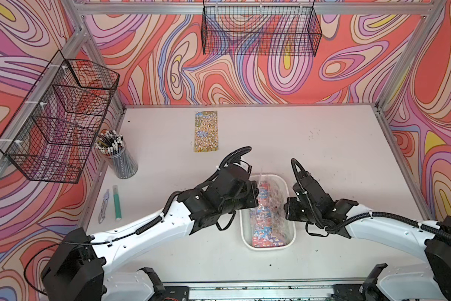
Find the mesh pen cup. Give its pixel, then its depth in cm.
(125, 169), 96.0 cm
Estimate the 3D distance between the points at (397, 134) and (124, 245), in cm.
112.8
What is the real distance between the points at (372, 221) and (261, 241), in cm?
36.1
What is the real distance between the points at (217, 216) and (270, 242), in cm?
30.1
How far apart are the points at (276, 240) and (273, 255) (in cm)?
4.7
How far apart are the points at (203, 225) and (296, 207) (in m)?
0.33
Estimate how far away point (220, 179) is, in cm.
59.5
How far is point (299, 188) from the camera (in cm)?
67.5
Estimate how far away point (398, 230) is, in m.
0.51
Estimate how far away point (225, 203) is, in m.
0.59
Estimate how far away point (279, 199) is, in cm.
90.3
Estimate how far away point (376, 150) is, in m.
1.08
